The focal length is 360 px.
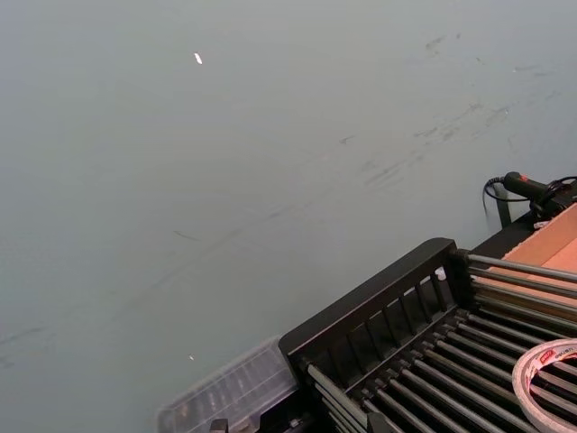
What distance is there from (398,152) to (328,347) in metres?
0.28

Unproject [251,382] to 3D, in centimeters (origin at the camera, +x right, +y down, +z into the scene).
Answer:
(-5.0, 20.3, 43.6)

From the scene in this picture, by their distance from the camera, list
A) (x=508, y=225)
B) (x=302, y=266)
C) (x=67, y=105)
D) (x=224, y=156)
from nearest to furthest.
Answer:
(x=67, y=105), (x=224, y=156), (x=302, y=266), (x=508, y=225)

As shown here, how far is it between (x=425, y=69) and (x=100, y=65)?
1.297 ft

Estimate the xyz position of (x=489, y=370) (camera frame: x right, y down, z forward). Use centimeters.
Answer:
(18.6, 14.5, 33.3)

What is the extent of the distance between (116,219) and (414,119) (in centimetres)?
40.7

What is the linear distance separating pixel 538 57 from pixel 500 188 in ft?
0.71

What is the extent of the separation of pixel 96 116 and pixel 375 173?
0.35 meters

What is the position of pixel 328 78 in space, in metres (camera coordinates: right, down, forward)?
(0.044, -0.164, 0.426)

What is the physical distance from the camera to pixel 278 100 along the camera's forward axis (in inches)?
16.23

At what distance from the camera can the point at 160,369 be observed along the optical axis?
0.47 meters

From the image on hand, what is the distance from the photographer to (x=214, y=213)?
43.5 cm

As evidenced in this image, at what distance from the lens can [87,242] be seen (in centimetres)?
40.0

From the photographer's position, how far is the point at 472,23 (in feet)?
1.60

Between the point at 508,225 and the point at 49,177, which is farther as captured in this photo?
the point at 508,225

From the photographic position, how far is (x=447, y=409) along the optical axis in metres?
0.32

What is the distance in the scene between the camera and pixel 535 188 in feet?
1.75

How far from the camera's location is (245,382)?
447 millimetres

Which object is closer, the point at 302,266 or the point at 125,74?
the point at 125,74

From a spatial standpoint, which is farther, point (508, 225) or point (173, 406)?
point (508, 225)

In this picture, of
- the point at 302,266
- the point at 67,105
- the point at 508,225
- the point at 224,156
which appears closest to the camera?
the point at 67,105

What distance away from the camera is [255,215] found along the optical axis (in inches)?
17.81

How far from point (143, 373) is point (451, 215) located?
0.51m
